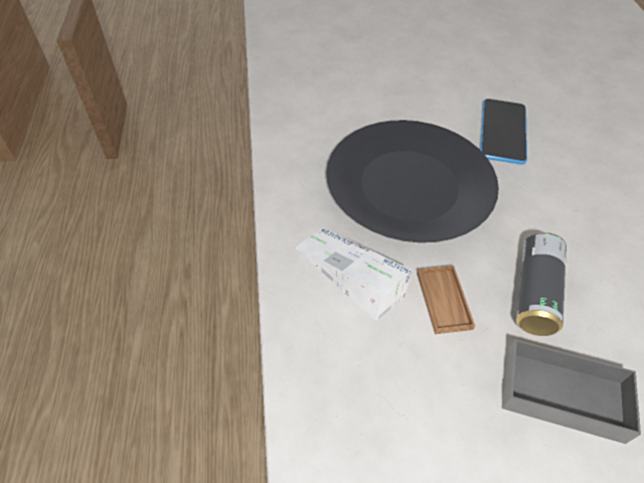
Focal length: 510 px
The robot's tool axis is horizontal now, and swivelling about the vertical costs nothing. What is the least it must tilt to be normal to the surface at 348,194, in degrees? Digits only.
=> 68
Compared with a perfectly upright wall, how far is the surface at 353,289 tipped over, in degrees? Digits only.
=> 0
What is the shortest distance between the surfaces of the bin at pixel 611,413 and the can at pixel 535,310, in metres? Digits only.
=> 0.03
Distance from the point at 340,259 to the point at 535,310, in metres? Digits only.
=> 0.25
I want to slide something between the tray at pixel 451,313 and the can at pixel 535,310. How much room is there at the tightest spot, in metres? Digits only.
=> 0.05
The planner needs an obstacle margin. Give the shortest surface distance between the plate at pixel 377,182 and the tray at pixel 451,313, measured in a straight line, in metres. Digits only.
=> 0.03
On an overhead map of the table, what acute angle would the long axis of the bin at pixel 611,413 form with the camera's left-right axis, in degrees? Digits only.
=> 17
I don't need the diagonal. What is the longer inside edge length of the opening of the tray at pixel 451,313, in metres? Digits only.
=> 0.09
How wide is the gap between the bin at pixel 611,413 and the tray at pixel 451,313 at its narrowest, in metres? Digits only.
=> 0.05
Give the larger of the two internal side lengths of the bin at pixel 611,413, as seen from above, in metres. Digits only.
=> 0.13
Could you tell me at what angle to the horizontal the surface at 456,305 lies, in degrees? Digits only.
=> 1
